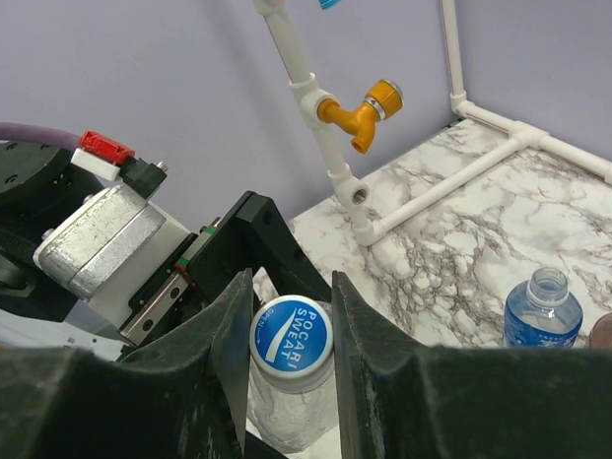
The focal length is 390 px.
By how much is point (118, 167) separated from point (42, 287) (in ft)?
0.303

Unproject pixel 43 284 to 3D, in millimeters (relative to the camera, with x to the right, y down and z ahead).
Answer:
(-139, 29, 204)

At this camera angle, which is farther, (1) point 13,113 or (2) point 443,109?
(2) point 443,109

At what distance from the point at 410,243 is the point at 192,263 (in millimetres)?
521

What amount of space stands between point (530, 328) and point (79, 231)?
0.363 metres

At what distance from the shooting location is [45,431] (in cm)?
3.3

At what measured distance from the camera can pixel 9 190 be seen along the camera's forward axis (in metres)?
0.185

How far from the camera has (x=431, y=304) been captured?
57.0cm

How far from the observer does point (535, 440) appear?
0.029m

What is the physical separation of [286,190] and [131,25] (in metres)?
0.395

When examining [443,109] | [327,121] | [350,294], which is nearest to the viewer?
[350,294]

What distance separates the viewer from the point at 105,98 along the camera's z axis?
0.585 m

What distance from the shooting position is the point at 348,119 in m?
0.424

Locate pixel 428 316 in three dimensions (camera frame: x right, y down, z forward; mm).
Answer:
(179, 127, 560)

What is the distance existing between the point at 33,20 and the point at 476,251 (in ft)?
2.313

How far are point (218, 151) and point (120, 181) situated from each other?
55.9 centimetres

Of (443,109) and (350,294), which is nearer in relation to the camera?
(350,294)

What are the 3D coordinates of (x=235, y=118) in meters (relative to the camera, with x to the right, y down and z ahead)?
(-0.125, -0.195, 0.682)

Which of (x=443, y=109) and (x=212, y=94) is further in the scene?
(x=443, y=109)

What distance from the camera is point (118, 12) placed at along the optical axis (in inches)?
21.06

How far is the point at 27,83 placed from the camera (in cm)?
53.9

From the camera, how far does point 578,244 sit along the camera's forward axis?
55.1 cm

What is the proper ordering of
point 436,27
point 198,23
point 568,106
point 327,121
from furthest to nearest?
point 436,27 > point 568,106 > point 198,23 > point 327,121
